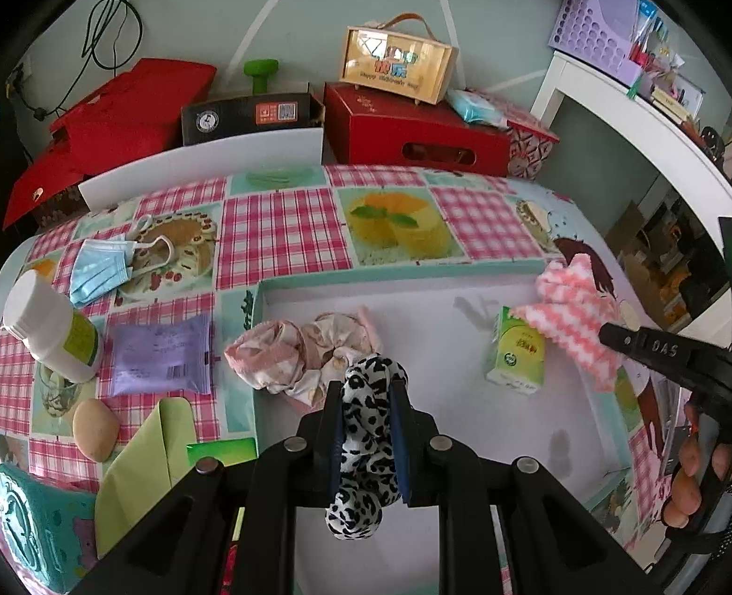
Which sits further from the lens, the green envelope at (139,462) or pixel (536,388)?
Pixel (536,388).
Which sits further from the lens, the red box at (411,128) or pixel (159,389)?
The red box at (411,128).
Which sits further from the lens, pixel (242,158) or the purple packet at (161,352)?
Pixel (242,158).
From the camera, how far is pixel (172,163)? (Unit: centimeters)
Approx. 30.3 centimeters.
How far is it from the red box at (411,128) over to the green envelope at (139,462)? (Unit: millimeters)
Approx. 537 millimeters.
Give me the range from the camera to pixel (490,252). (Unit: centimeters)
Approx. 29.9 centimeters.
